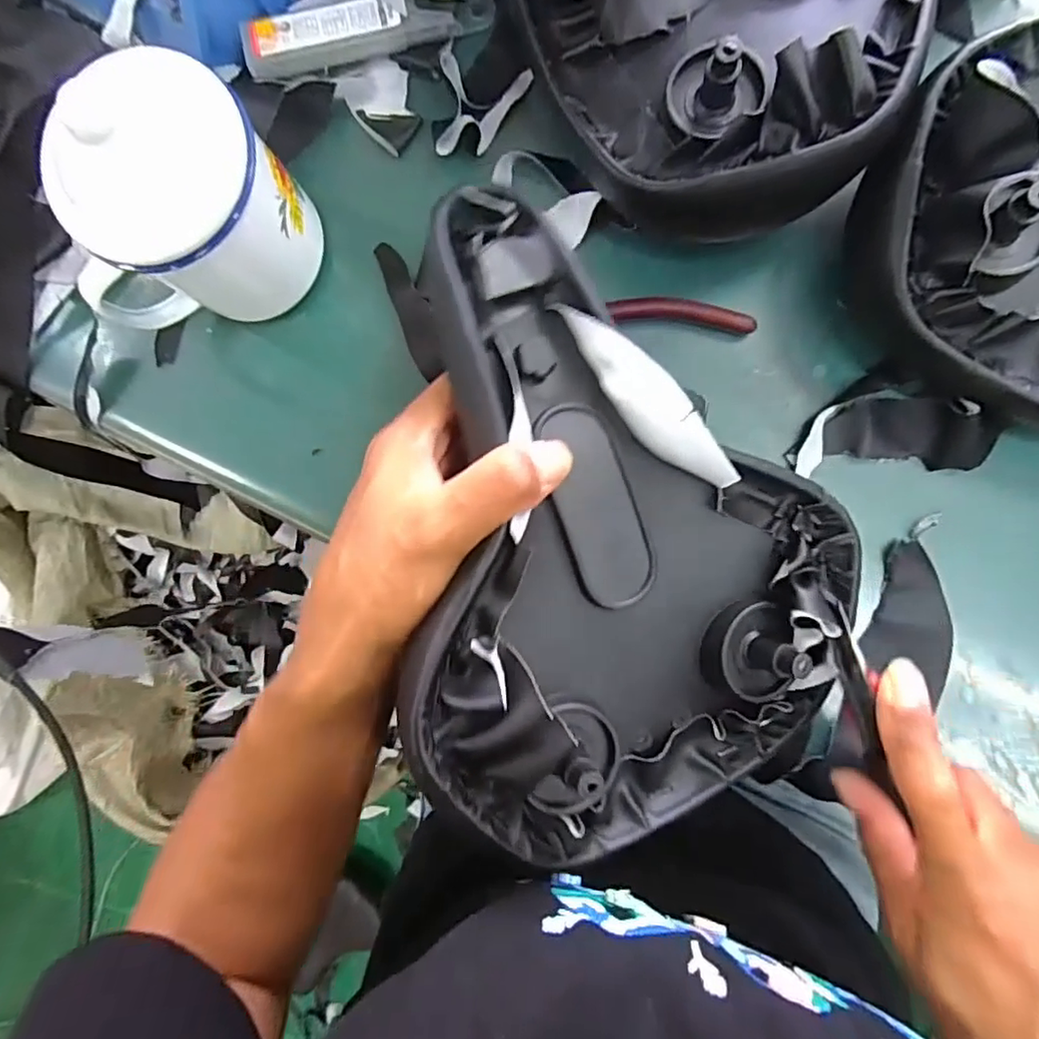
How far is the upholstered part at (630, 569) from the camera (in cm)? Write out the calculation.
Opposite edges: (518, 195), (522, 863)
Actual size ≈ 26.3 cm
Size in the image = sqrt((522 - 518)^2 + (863 - 195)^2) = 668 px
Focal length ≈ 600 px
Depth = focal length * actual size / size in the image = 600 * 26.3 / 668 = 23.6 cm
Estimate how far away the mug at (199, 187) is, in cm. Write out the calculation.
Opposite edges: (44, 196), (310, 198)
Actual size ≈ 11.9 cm
Size in the image = sqrt((310 - 44)^2 + (198 - 196)^2) = 266 px
Depth = focal length * actual size / size in the image = 600 * 11.9 / 266 = 26.8 cm
